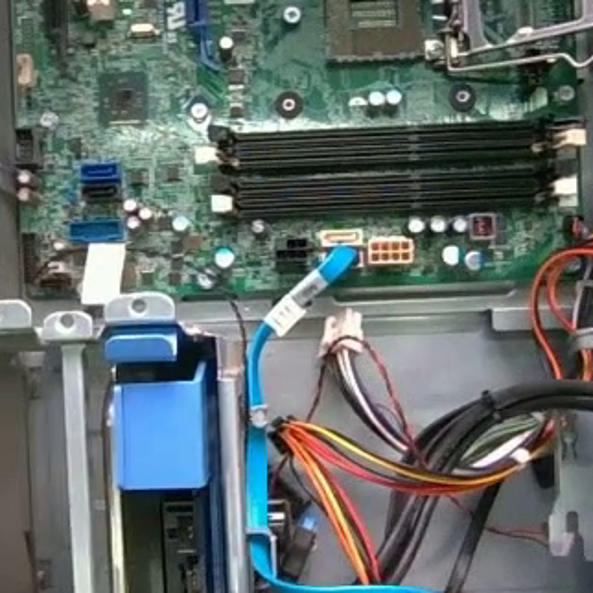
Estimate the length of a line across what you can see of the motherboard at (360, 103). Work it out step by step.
Actual size ≈ 24.4 cm
Edges: (17, 103), (579, 103)
Size in pixels = 579 - 17 = 562 px
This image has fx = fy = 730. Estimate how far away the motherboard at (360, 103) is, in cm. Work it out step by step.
Distance from the camera = focal length × actual size / size in pixels = 730 × 24.4 / 562 = 31.7 cm
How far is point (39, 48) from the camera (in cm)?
31.8
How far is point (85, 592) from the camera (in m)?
0.18
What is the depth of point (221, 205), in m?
0.29
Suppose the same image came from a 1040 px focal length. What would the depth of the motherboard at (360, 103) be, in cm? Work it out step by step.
Distance from the camera = focal length × actual size / size in pixels = 1040 × 24.4 / 562 = 45.2 cm
